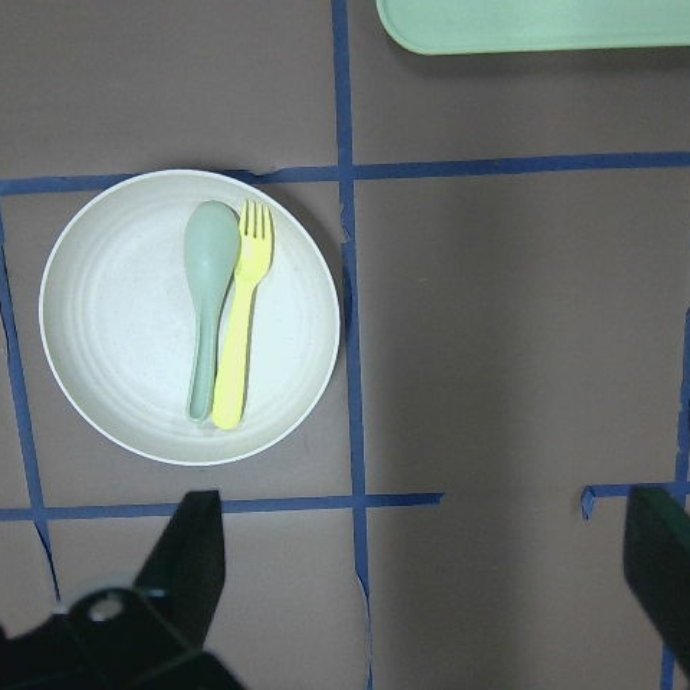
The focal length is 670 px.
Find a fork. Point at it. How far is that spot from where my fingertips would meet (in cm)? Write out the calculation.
Where the fingertips would meet: at (422, 506), depth ≈ 15.9 cm
Fork: at (255, 223), depth ≈ 43.9 cm
Ahead = object depth − fingertip depth = 43.9 − 15.9 = 28.0 cm
Right of the fingertips ≈ -8.9 cm
Down from the fingertips ≈ -11.7 cm
Total distance = √(ahead² + right² + down²) = √(28.0² + (-8.9)² + (-11.7)²) = 31.6 cm
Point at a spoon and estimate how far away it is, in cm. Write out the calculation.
Pixel: (210, 236)
Opposite edges: (212, 201), (212, 403)
Size in pixels = 403 − 201 = 202 px
Physical size ≈ 14.0 cm
Distance from the camera = focal length × physical size / size in pixels = 670 × 14.0 / 202 = 46.4 cm
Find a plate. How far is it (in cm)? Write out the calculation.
Pixel: (118, 322)
Opposite edges: (54, 250), (325, 385)
Size in pixels = √((325 − 54)² + (385 − 250)²) = 303 px
Physical size ≈ 19.8 cm
Distance from the camera = focal length × physical size / size in pixels = 670 × 19.8 / 303 = 43.8 cm
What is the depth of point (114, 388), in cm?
47.7
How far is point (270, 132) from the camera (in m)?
0.44
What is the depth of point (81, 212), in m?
0.43
